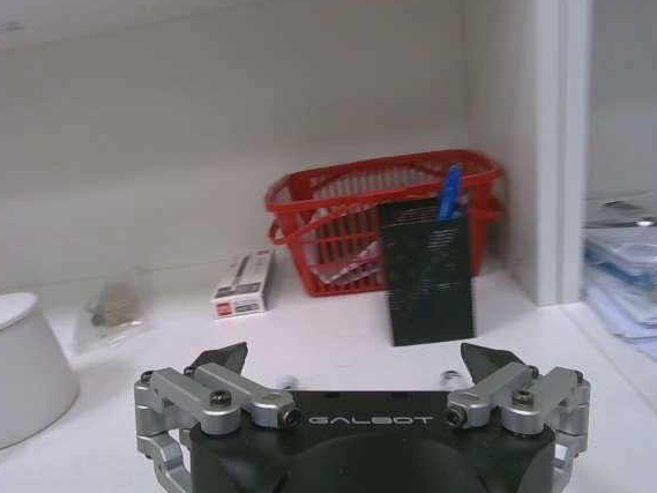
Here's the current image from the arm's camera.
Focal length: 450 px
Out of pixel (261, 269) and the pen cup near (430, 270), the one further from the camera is pixel (261, 269).
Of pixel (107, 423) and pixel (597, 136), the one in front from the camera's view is pixel (107, 423).
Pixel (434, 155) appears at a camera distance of 589 mm.
